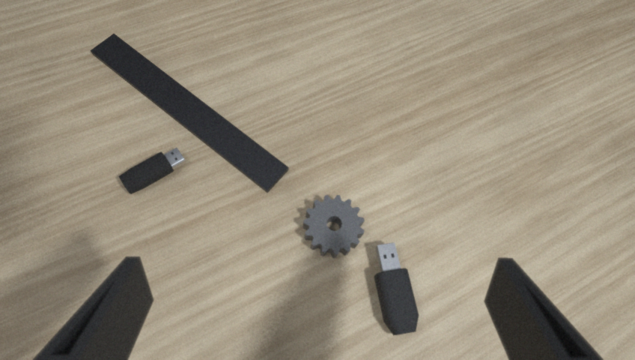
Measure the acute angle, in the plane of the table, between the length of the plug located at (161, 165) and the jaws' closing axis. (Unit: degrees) 36
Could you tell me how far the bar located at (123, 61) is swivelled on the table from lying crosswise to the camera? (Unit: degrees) 38
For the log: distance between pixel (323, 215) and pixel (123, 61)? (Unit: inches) 5
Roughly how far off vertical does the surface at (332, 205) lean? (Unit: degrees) 90
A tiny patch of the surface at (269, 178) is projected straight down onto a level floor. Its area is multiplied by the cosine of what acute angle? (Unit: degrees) 0
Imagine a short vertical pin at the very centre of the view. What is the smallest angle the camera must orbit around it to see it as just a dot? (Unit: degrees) 23
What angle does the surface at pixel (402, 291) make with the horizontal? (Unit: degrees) 0
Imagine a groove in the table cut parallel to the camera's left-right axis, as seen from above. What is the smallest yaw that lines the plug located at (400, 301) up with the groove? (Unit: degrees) 81
